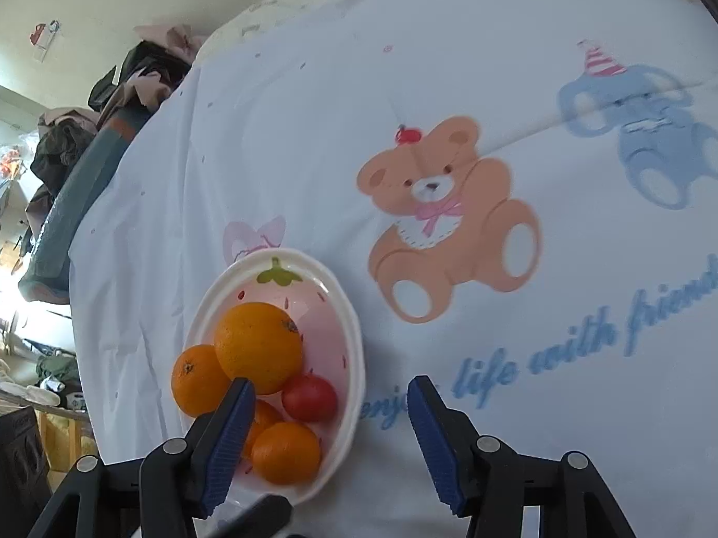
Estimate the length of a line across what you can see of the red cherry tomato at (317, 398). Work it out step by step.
Physical span ≈ 3.6 cm
Edges: (281, 397), (338, 399)
Apparent span = √((338 - 281)² + (399 - 397)²) = 57 px
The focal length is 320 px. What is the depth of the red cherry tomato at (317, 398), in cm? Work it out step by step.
Depth = focal length × physical span / apparent span = 320 × 3.6 / 57 = 20.2 cm
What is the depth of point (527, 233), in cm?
14.3
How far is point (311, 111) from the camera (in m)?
0.284
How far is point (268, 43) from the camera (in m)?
0.427
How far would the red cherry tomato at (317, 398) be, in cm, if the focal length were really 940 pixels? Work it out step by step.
Depth = focal length × physical span / apparent span = 940 × 3.6 / 57 = 59.4 cm
